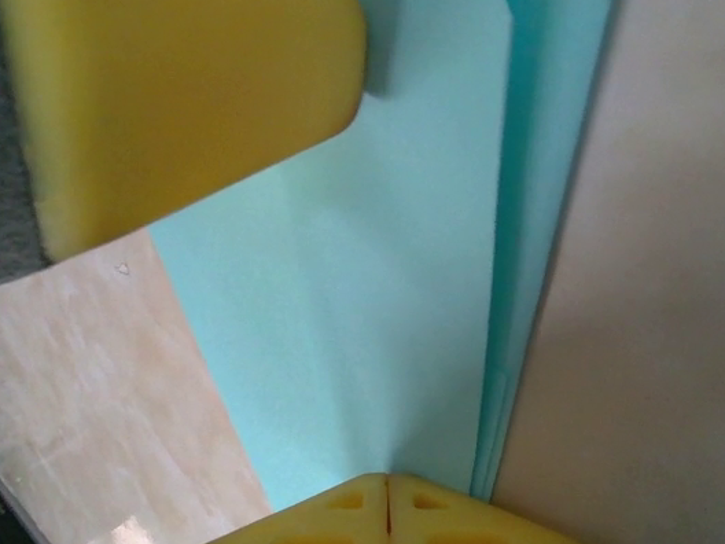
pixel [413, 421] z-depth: 9 centimeters
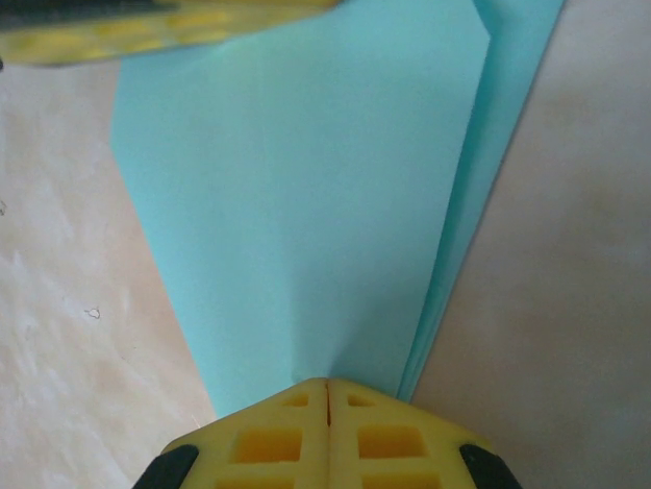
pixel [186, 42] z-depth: 8 centimeters
